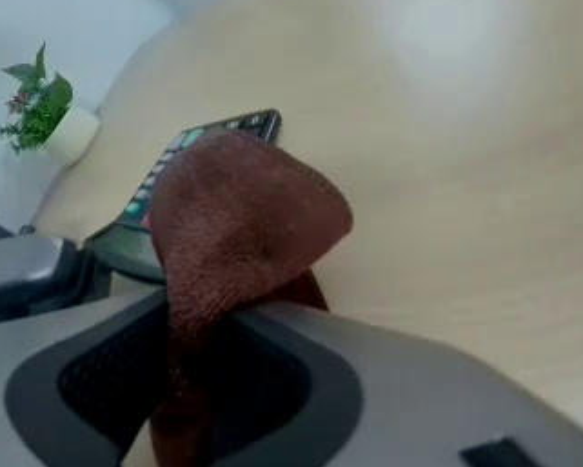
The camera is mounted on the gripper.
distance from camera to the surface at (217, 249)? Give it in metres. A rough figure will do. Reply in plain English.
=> In this image, the depth of the surface at (217, 249) is roughly 0.10m.
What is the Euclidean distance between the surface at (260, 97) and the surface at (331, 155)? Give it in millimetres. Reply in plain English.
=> The distance of the surface at (260, 97) from the surface at (331, 155) is about 103mm.
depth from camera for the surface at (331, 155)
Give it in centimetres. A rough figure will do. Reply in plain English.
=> The range from the camera to the surface at (331, 155) is 16cm.
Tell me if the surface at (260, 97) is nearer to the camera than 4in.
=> no
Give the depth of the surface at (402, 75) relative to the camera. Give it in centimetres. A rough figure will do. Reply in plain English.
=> The surface at (402, 75) sits 16cm from the camera.
